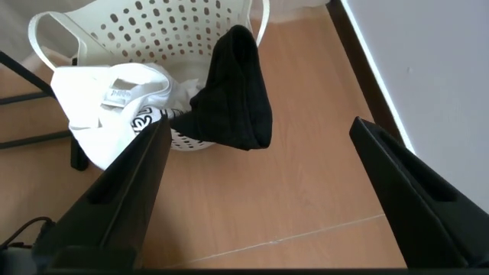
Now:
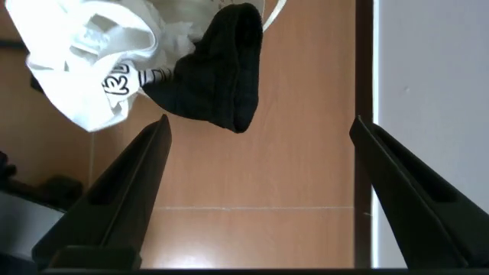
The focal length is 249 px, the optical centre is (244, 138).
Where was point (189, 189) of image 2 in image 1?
[231, 231]
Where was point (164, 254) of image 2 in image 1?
out of view
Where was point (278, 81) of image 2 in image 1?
[288, 107]
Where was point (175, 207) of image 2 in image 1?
[221, 253]
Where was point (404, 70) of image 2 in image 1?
[401, 59]
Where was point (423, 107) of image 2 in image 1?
[434, 82]
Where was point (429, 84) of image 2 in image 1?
[429, 60]
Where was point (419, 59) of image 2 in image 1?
[410, 43]
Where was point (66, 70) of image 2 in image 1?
[100, 126]
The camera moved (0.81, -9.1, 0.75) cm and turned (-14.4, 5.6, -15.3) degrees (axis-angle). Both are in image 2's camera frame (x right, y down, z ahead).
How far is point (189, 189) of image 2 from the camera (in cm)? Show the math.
Same point in image 1: (231, 231)
Lens distortion: small
Without the rotation = (231, 231) rotated by (14.4, -5.6, 15.3) degrees = (193, 156)
Parallax in y = 156 - 189 = -33 px
Pixels from centre = 156 - 138 = 18 px
Depth = (focal length · move down - pixels from centre · move ahead) / parallax = (249 · (-9.1) - 18 · 0.75) / (-33) = (-2265.9 - 13.5) / (-33) = -2279.4 / (-33) = 69.1 cm
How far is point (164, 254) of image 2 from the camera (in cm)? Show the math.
Same point in image 1: out of view, so can't triangulate
Depth by eye ≈ 66.7 cm
